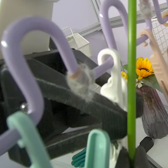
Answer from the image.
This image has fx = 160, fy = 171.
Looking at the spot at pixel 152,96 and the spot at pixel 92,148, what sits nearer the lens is the spot at pixel 92,148.
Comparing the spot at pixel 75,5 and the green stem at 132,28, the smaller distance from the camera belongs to the green stem at 132,28.
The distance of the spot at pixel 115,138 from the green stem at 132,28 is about 60 mm.
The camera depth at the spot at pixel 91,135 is 89 mm.
